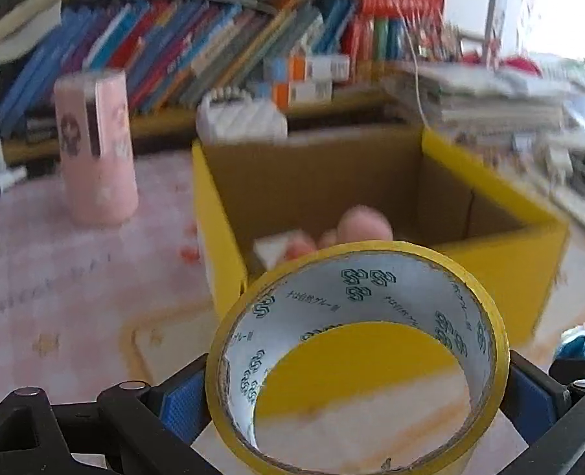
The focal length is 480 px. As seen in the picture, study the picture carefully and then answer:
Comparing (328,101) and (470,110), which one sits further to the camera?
(328,101)

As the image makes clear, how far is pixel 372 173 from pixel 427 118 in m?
0.30

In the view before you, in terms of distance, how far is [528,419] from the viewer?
100mm

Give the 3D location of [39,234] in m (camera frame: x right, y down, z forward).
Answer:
(-0.292, -0.004, 0.502)

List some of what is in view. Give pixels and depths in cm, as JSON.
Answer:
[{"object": "pink checked cloth", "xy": [4, 288], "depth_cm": 41.7}, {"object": "open yellow cardboard box", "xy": [490, 262], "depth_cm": 28.9}, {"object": "pink cylinder", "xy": [96, 145], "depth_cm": 46.8}]

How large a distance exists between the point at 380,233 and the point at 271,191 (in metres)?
0.13

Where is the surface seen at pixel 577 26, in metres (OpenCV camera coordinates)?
(0.987, -0.767, 1.390)

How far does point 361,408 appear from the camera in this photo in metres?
0.31

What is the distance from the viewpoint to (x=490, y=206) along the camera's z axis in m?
0.39

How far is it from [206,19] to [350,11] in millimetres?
279

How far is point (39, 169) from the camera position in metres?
0.65

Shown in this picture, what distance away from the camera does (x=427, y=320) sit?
0.15 m

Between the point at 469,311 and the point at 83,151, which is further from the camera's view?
the point at 83,151

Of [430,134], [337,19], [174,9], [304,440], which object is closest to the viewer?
[304,440]

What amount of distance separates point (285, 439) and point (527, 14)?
1482mm

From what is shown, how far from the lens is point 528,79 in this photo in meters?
0.71

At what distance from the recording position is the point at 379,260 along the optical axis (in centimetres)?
14.7

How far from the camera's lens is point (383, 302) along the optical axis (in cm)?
15.6
